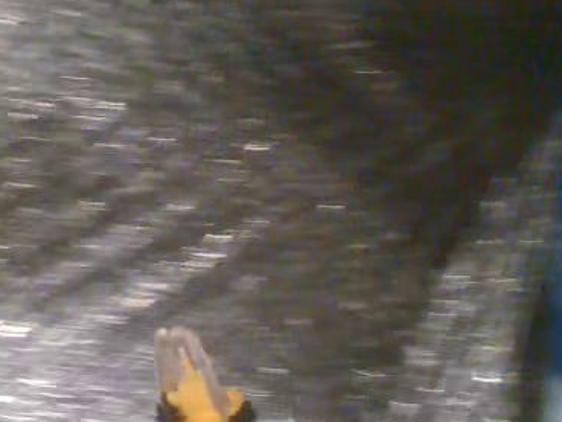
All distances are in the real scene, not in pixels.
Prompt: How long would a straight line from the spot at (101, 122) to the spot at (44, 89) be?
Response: Measured point to point, the spot at (101, 122) and the spot at (44, 89) are 20 mm apart.

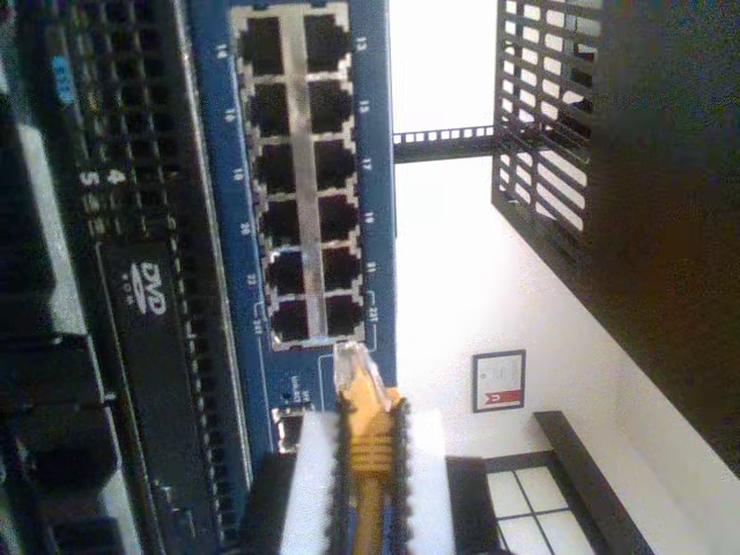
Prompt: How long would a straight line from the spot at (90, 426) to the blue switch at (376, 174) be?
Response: Measured point to point, the spot at (90, 426) and the blue switch at (376, 174) are 96 mm apart.

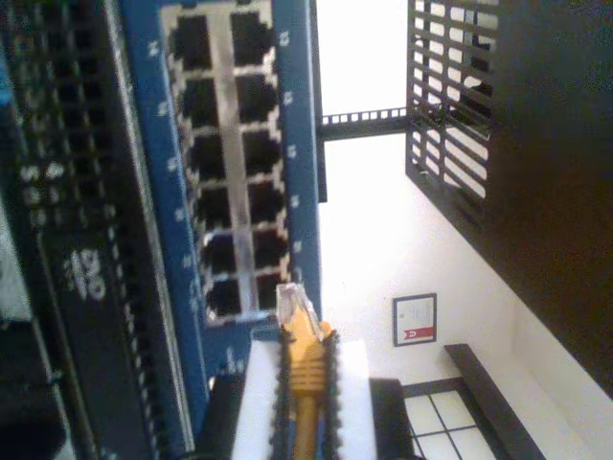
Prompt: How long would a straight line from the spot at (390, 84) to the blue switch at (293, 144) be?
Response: Measured point to point, the spot at (390, 84) and the blue switch at (293, 144) are 2687 mm apart.

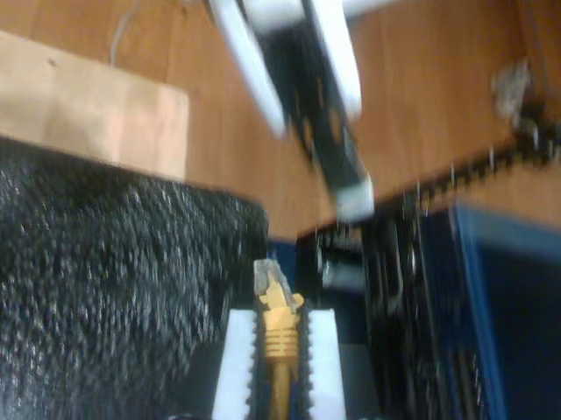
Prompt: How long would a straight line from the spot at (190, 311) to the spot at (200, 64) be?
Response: Measured point to point, the spot at (190, 311) and the spot at (200, 64) are 1490 mm apart.

